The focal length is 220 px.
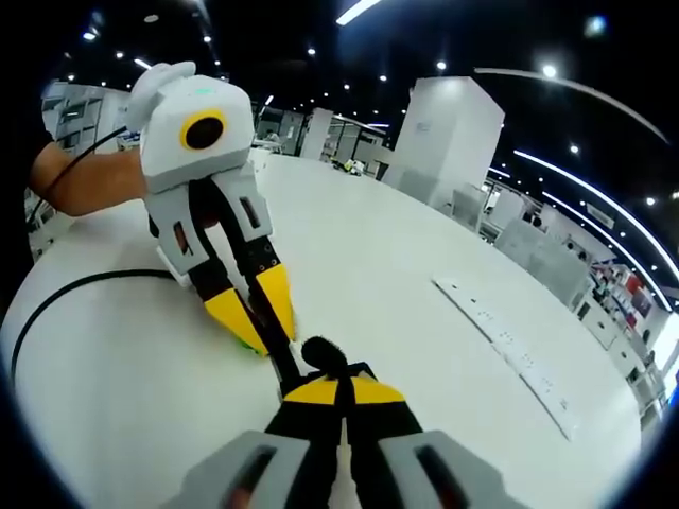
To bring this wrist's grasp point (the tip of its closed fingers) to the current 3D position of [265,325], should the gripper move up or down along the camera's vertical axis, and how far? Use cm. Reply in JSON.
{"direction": "up", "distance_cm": 1.9}

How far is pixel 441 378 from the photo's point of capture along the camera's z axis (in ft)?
0.50

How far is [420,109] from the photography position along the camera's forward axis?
2.38m

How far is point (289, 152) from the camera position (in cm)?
591.2

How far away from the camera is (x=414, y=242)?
429 mm

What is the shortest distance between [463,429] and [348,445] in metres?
0.08

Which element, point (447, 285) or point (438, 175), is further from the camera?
point (438, 175)

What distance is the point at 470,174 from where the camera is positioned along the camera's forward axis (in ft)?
8.05

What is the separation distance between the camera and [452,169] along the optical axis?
2.30 meters

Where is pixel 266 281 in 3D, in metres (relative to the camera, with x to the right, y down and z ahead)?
(-0.046, 0.008, 0.131)

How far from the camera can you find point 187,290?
0.15 meters

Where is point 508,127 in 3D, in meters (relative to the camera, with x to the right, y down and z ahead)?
(3.176, -2.700, 2.707)

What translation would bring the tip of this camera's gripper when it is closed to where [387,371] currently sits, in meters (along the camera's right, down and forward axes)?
(0.022, 0.019, 0.020)

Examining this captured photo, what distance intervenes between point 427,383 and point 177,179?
8.57 inches

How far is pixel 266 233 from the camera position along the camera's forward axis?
13.9cm

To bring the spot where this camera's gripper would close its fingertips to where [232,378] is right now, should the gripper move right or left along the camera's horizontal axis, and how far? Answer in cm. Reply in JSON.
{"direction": "left", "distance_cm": 7.6}

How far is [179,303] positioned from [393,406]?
16.4 centimetres

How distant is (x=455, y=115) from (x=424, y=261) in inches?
106.84

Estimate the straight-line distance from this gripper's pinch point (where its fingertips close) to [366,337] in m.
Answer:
0.05

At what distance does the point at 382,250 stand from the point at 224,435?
1.014 ft

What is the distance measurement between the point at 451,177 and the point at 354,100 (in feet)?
12.74

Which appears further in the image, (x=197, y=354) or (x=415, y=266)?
(x=415, y=266)

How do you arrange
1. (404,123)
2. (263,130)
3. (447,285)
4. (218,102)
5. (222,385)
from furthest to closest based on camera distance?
(263,130) > (404,123) > (447,285) > (222,385) > (218,102)

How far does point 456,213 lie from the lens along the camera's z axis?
222.6 centimetres

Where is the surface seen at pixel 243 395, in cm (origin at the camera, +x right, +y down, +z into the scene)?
(-5.6, 7.2, 10.4)

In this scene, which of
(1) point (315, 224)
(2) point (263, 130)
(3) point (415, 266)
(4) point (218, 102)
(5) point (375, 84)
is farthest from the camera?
(2) point (263, 130)

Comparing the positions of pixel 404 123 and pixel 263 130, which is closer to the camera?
pixel 404 123
